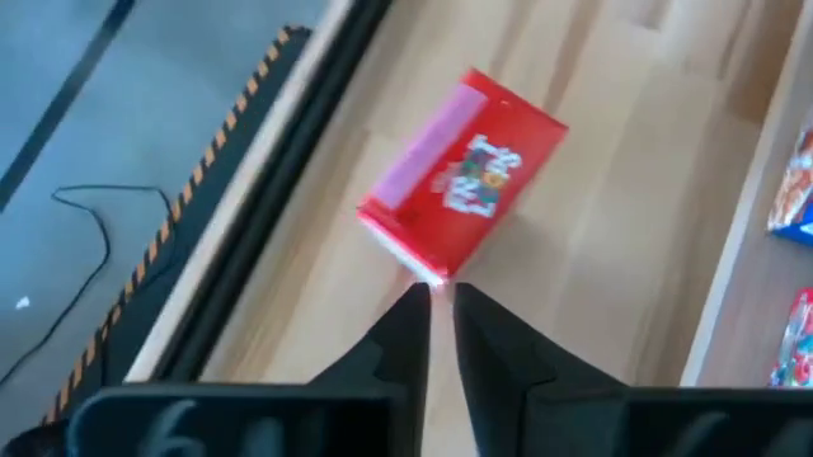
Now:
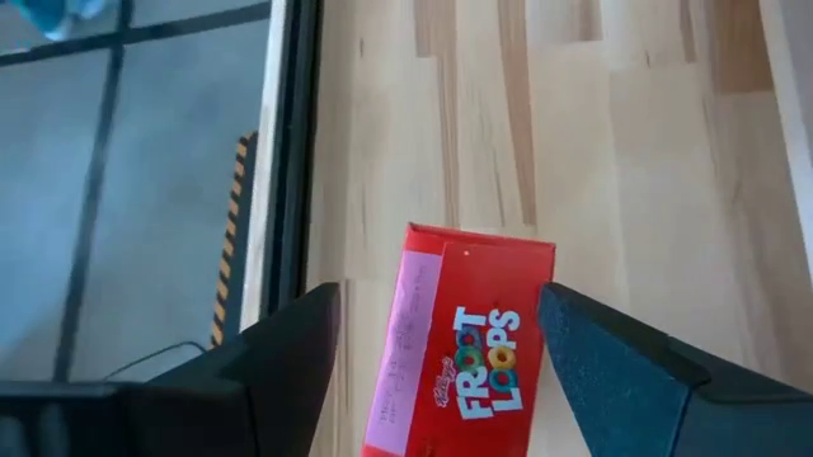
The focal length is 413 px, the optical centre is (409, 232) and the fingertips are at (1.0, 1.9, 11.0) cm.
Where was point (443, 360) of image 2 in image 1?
[450, 163]
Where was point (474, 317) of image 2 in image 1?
[488, 146]
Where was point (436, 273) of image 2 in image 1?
[475, 106]
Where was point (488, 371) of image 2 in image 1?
[480, 183]
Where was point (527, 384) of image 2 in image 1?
[503, 204]
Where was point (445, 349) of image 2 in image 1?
[455, 157]
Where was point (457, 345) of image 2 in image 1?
[465, 159]
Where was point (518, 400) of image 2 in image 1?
[491, 211]
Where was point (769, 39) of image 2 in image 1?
[777, 86]
